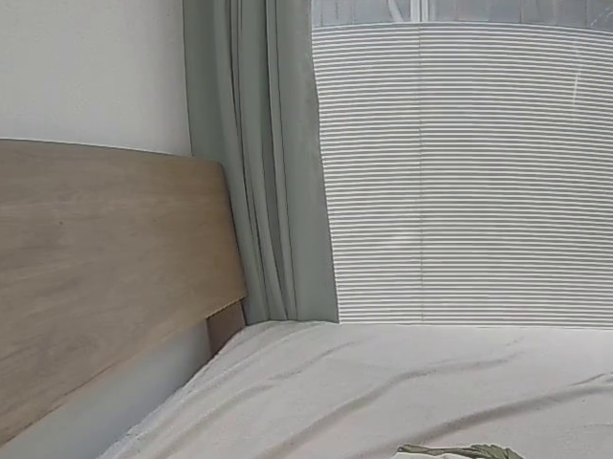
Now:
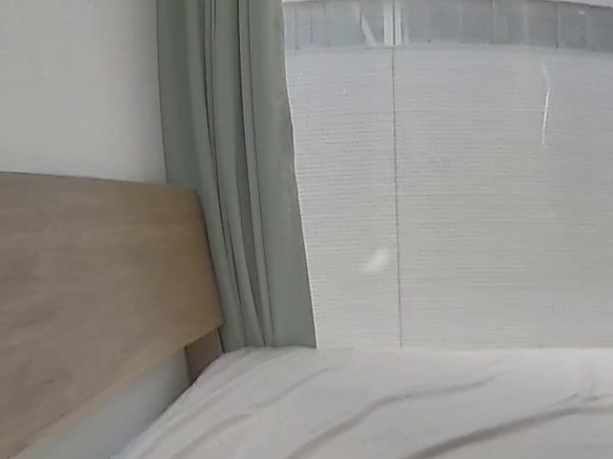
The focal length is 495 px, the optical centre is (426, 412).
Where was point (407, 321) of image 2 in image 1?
[430, 299]
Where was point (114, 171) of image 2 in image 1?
[139, 142]
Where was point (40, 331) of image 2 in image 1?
[65, 299]
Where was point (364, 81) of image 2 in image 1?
[391, 57]
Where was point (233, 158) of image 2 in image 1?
[259, 132]
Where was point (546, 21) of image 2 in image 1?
[576, 0]
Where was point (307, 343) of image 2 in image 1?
[329, 318]
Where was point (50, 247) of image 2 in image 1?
[75, 216]
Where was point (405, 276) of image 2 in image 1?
[428, 254]
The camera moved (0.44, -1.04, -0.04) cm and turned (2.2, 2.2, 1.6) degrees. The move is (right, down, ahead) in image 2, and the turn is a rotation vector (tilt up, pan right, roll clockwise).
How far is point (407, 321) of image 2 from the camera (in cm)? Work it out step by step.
Same point in image 1: (430, 299)
Lens distortion: small
Without the rotation = (430, 299) rotated by (-2.2, -2.2, -1.6) degrees = (408, 319)
Shift in y = 319 − 321 = -2 px, too small to triangulate
Depth ≈ 154.1 cm
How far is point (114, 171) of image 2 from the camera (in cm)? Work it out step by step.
Same point in image 1: (139, 142)
Lens distortion: too large to triangulate
Depth ≈ 92.9 cm
